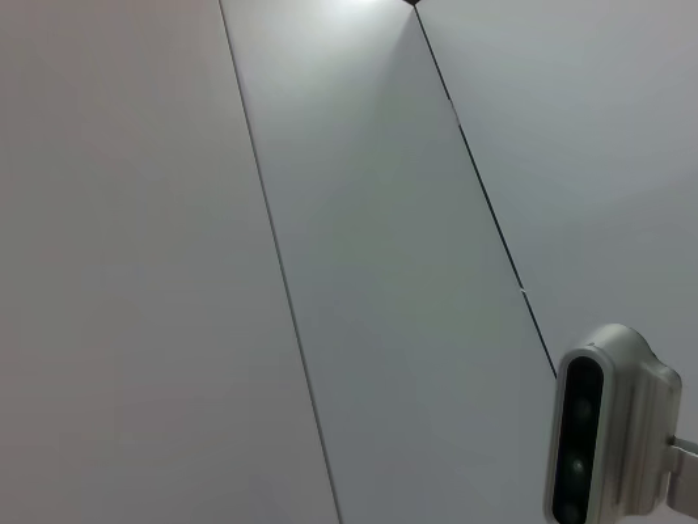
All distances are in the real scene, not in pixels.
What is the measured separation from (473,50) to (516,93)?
4.19 inches

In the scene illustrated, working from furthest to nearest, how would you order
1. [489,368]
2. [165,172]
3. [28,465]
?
[489,368]
[165,172]
[28,465]

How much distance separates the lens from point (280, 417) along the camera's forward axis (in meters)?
0.607

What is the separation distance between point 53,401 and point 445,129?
686 mm

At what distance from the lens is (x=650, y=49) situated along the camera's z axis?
35.16 inches

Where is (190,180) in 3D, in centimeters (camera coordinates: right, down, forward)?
(-13.0, -6.7, 65.0)

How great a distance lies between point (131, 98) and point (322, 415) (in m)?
0.299

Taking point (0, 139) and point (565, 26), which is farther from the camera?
point (565, 26)

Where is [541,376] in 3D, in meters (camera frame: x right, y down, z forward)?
(0.217, 0.129, 0.914)

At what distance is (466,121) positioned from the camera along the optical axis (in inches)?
42.12

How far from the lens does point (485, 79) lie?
41.61 inches

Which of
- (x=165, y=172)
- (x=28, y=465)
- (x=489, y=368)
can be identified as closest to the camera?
(x=28, y=465)

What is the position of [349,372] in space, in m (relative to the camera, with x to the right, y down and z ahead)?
(0.000, 0.095, 0.684)

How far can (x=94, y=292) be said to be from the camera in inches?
21.14

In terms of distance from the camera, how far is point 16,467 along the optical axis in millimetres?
454

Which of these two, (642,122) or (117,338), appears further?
(642,122)

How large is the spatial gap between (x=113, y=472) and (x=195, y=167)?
27.0 cm

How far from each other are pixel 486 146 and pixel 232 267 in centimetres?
50.6

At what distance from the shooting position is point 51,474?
1.527 feet

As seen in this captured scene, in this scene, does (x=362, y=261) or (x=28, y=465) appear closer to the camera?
(x=28, y=465)

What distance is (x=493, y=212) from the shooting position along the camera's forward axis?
102.6 centimetres

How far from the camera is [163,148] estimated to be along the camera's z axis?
0.643m

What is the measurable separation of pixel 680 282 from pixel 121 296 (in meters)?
0.571
